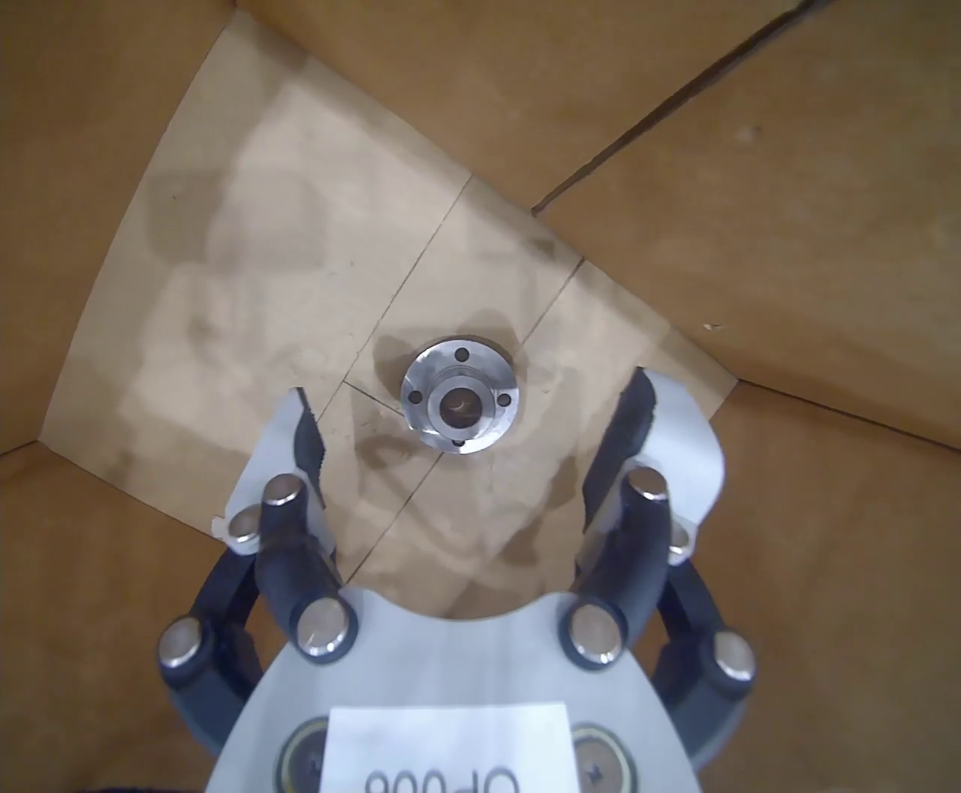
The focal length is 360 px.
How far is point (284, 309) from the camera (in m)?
0.159
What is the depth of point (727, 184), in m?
0.070
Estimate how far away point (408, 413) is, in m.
0.167
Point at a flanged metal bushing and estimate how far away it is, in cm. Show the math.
Pixel: (459, 389)
Opposite edges: (401, 396), (518, 396)
Size in pixels = 518 - 401 = 117 px
Real size: about 5.4 cm
Depth = focal length * real size / size in pixels = 360 * 5.4 / 117 = 16.6 cm
